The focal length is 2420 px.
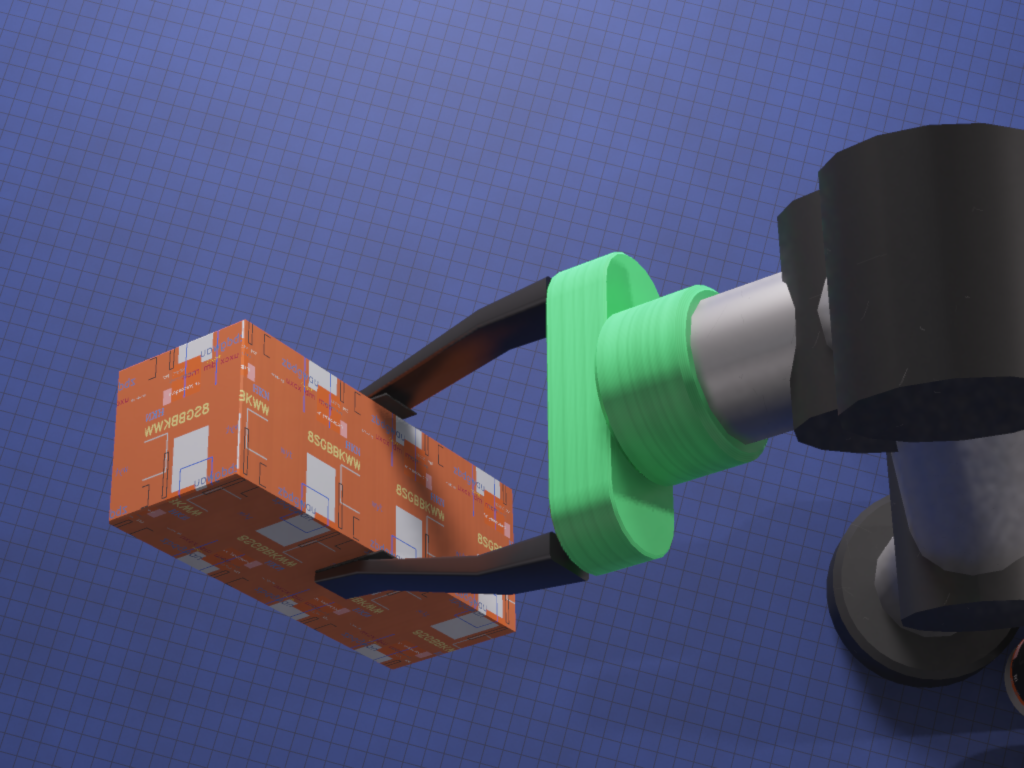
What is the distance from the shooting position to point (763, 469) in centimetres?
133.4

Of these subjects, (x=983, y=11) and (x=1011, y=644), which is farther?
(x=983, y=11)

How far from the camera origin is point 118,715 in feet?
4.25

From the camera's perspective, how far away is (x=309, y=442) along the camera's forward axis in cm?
100.4

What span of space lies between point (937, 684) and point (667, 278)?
0.889ft

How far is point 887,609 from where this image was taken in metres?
1.27

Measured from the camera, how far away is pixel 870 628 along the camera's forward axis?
127.4 centimetres

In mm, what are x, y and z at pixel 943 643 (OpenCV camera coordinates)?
(227, 136, 1272)

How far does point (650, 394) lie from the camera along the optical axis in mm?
935

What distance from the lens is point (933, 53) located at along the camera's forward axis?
1.41 metres

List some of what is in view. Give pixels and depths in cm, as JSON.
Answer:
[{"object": "box", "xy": [301, 492], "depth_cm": 98.9}]

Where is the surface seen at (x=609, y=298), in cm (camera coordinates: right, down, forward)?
(4.0, -3.5, 98.2)

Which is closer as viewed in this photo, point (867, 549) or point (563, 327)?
point (563, 327)

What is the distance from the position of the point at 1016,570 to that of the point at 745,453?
0.752 ft

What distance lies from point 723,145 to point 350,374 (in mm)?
252

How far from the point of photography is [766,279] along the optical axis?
3.073 ft

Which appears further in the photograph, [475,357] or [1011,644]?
[1011,644]

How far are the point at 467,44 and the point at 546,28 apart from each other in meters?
0.05
